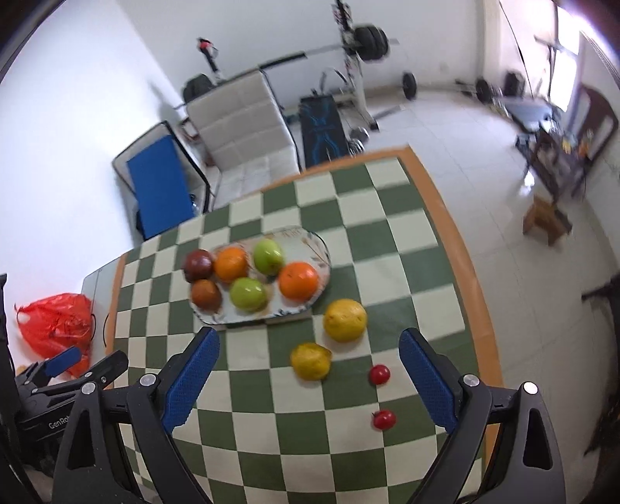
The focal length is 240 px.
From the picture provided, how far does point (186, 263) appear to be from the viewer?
39.2cm

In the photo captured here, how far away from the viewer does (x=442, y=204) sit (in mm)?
393

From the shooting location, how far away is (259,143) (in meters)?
1.01

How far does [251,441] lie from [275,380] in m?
0.12

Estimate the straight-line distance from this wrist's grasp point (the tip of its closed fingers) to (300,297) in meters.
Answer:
0.22

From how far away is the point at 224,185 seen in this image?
41.51 inches

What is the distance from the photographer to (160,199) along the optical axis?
93.3cm

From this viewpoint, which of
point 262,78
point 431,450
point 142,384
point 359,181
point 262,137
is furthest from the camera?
point 262,137

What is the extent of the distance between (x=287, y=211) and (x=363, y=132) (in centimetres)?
134.6

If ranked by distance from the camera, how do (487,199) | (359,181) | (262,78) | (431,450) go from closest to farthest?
(431,450) < (359,181) < (262,78) < (487,199)

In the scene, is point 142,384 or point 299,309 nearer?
point 142,384

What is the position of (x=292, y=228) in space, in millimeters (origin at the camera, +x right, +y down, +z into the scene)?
(-28, -63, 423)

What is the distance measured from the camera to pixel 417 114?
1.58m

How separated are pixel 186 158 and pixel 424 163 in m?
1.41

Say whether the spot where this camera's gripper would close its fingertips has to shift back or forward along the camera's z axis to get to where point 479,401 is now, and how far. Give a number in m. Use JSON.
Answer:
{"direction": "back", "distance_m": 0.076}

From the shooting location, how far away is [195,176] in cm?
107.3

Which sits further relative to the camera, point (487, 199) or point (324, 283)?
point (487, 199)

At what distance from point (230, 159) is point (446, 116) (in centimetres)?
179.7

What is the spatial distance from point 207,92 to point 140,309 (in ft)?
2.95

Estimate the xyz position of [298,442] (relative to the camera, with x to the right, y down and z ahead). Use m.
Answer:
(-0.014, 0.275, 0.292)

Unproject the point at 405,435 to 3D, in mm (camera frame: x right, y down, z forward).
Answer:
(141, 250, 258)

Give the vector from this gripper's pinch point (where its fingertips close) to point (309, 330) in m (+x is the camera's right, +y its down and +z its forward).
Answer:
(0.001, 0.069, 0.238)

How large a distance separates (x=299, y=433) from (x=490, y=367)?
0.31 metres

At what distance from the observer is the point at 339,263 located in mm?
402

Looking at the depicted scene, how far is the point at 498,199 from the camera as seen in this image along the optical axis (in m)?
1.10

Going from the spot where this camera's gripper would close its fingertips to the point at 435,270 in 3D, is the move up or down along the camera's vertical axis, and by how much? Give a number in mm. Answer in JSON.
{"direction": "up", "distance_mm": 25}

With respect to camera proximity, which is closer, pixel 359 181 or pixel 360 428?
pixel 360 428
